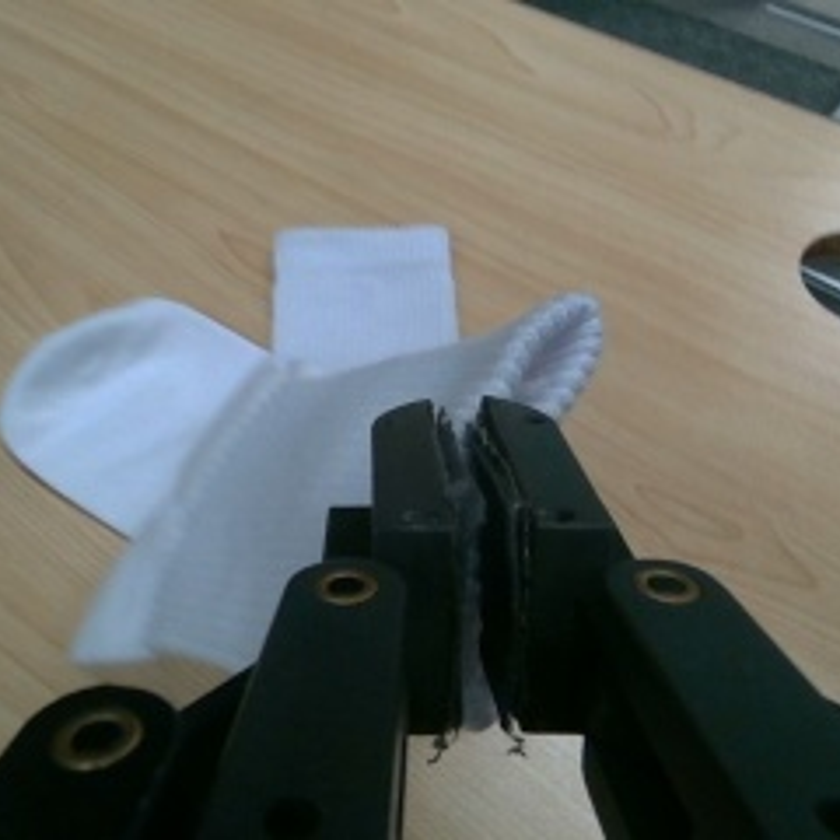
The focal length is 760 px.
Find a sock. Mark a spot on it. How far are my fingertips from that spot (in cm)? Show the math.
Where the fingertips would meet: at (450, 463), depth ≈ 11.2 cm
Sock: at (362, 278), depth ≈ 29.8 cm
Ahead = object depth − fingertip depth = 29.8 − 11.2 = 18.6 cm
Right of the fingertips ≈ -2.0 cm
Down from the fingertips ≈ -6.2 cm
Straight-line distance = √(ahead² + right² + down²) = √(18.6² + (-2.0)² + (-6.2)²) = 19.7 cm
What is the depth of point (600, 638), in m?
0.07
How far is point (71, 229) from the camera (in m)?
0.32
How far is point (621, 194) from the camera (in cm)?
32.5
